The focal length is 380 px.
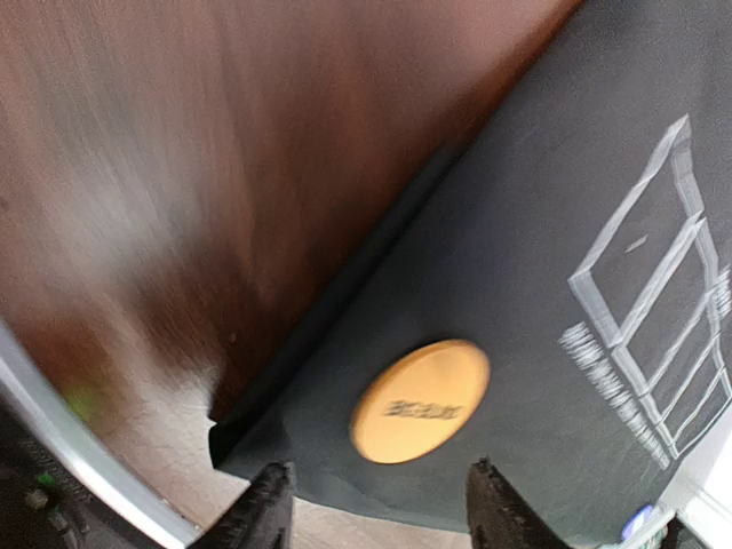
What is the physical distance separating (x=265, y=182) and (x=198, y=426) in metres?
0.08

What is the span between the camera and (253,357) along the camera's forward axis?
0.11 metres

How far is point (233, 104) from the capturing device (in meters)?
0.08

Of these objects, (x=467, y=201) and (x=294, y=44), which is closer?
(x=294, y=44)

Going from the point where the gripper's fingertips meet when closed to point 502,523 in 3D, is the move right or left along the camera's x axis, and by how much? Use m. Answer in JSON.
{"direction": "right", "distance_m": 0.025}

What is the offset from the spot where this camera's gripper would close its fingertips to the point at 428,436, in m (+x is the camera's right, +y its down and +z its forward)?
(0.017, 0.000, 0.034)

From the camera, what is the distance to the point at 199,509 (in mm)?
119

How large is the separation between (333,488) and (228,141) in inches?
4.50

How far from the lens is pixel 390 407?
0.11 m

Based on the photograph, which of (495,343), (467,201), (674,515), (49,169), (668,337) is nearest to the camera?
(49,169)

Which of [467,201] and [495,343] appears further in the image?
[495,343]

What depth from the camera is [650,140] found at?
0.13 m

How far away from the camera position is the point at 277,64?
8.2 cm

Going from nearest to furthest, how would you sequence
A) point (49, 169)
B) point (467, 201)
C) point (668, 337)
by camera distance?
point (49, 169) → point (467, 201) → point (668, 337)

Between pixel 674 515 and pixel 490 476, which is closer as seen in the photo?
pixel 490 476

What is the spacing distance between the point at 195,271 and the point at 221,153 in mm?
31

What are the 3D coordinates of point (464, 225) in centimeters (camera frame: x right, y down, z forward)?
(2.5, -1.7, 10.8)

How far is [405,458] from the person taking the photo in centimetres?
12.7

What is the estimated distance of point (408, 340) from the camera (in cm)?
11.2

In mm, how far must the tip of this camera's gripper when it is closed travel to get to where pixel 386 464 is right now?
35

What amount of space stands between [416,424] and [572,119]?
0.12 m

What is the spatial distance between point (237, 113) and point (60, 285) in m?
0.07

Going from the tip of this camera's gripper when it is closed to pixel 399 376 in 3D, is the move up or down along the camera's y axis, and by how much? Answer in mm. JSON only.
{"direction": "up", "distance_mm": 26}

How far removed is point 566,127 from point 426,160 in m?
0.05

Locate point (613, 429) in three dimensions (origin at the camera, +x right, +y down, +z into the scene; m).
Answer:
(0.152, 0.092, 0.204)

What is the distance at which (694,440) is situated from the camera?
322 mm

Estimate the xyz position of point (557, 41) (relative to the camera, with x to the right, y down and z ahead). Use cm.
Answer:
(6.0, -8.1, 10.1)
